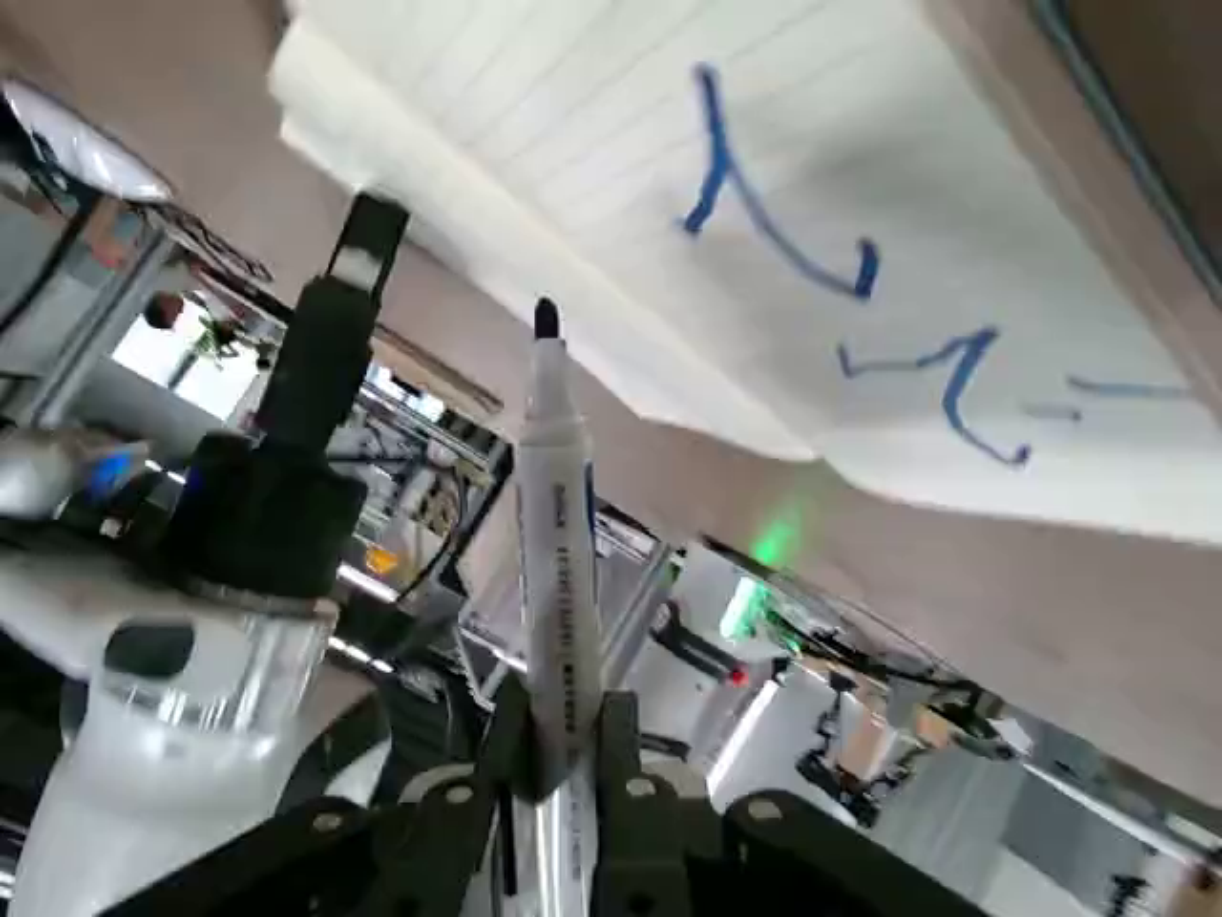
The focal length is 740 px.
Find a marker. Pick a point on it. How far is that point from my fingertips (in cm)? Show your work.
Where the fingertips would meet: pixel (572, 721), depth ~ 15.6 cm
Marker: pixel (554, 447), depth ~ 13.1 cm
Ahead = object depth - fingertip depth = 13.1 - 15.6 = -2.5 cm
Right of the fingertips ~ -0.2 cm
Down from the fingertips ~ -5.7 cm
Distance = sqrt(ahead**2 + right**2 + down**2) = sqrt((-2.5)**2 + (-0.2)**2 + (-5.7)**2) = 6.2 cm
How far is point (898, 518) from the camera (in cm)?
33.2
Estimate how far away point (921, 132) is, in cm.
10.1
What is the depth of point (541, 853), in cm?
14.0
